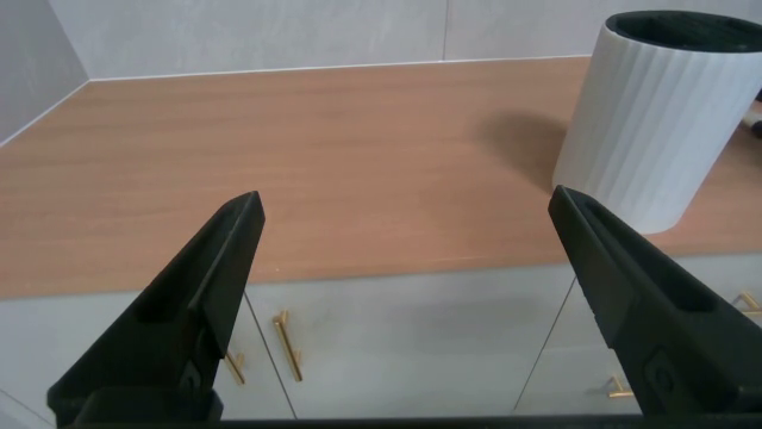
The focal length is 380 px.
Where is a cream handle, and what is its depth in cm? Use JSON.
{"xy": [281, 319], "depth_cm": 44.2}
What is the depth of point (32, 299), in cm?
38.1
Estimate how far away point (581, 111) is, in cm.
40.8
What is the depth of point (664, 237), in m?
0.42
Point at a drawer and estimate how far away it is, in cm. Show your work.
Position in the image: (419, 344)
Opposite edges: (273, 356), (544, 339)
Size in the image = sqrt((544 - 273)^2 + (356 - 339)^2) = 272 px
Real size ≈ 38.8 cm
Distance = focal length * real size / size in the image = 380 * 38.8 / 272 = 54.2 cm
